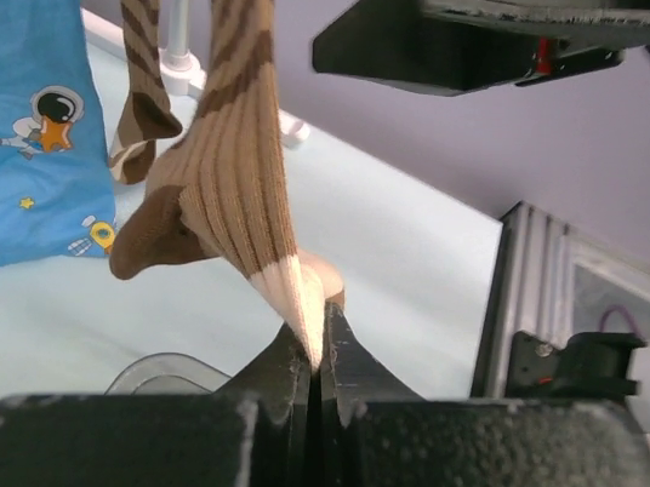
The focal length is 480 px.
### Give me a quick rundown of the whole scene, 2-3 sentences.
A black gripper at the bottom of the frame is pinching the end of a ribbed brown and beige sock, with a similar sock hanging behind it. A blue printed cloth hangs at the left, near a white rod. Behind are a pale flat surface and a purplish-grey background, with a metal frame at the right and a dark mechanical part at the top.

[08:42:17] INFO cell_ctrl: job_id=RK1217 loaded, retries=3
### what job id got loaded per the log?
RK1217

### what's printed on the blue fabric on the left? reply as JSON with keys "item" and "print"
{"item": "blue fabric", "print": "cartoon astronaut with space-themed shapes, including a yellow star"}

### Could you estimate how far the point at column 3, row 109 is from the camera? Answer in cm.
36.2

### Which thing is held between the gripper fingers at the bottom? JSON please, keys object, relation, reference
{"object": "ribbed striped sock", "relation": "held between", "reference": "black gripper fingers"}

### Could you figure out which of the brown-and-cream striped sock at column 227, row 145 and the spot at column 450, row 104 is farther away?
spot at column 450, row 104

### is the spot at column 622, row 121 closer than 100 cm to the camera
Yes.

